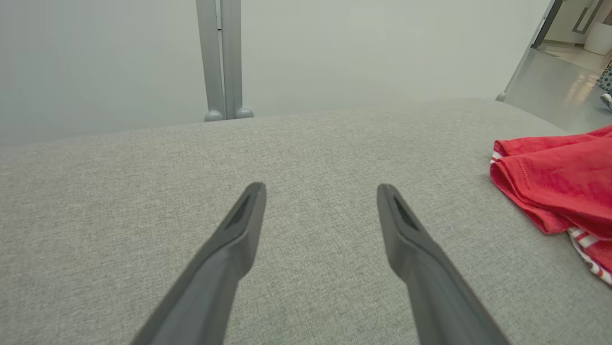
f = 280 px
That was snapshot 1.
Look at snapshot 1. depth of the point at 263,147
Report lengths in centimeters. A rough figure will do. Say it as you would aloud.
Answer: twenty-nine centimetres
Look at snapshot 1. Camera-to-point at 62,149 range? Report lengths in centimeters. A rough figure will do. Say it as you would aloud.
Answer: twenty-six centimetres
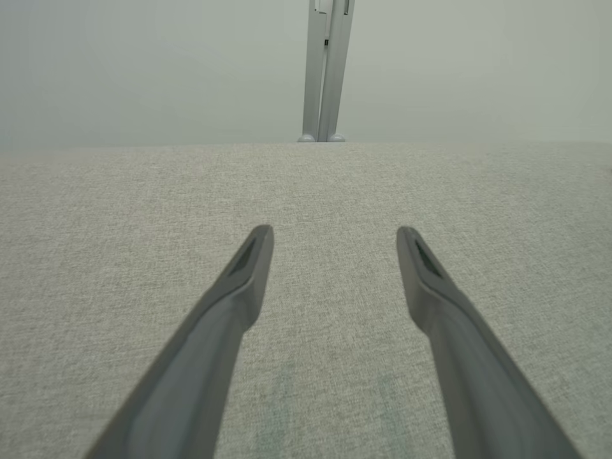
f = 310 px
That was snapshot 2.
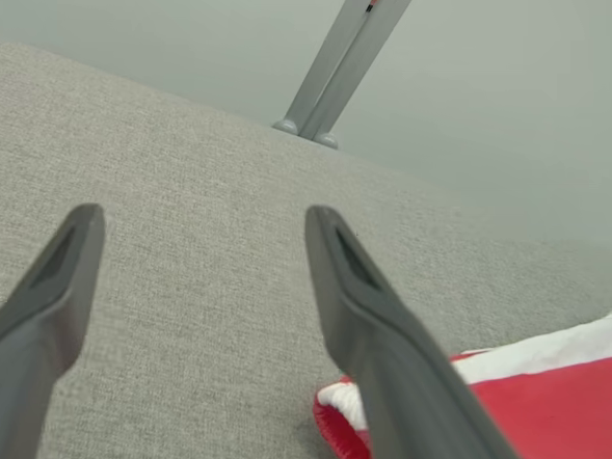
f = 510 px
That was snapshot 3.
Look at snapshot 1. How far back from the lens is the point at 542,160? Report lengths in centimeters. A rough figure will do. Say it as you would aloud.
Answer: twenty-six centimetres
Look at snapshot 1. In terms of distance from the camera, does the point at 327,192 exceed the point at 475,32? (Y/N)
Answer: N
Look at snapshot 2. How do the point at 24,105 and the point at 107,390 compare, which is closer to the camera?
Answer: the point at 107,390
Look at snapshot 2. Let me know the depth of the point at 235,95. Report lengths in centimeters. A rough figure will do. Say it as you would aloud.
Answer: fifty-nine centimetres
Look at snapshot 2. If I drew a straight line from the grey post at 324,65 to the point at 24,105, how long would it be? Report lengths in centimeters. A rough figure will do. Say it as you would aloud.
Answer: fifty-four centimetres
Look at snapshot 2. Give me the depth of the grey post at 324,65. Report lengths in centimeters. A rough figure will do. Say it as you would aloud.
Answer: fifty-eight centimetres
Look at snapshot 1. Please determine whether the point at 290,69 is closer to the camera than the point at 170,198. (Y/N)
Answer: N
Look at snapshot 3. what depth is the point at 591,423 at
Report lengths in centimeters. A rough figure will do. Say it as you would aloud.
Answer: thirty-two centimetres
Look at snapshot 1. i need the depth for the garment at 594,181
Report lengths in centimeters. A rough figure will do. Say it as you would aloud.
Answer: twenty-three centimetres
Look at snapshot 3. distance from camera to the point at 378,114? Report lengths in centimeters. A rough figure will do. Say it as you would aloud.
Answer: seventy-eight centimetres
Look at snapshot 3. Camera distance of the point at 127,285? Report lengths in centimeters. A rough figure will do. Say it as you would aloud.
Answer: twenty-three centimetres
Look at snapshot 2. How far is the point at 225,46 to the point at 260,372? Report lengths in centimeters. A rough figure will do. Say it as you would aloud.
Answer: fifty-five centimetres
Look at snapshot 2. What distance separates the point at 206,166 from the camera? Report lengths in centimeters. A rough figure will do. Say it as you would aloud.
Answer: thirty centimetres
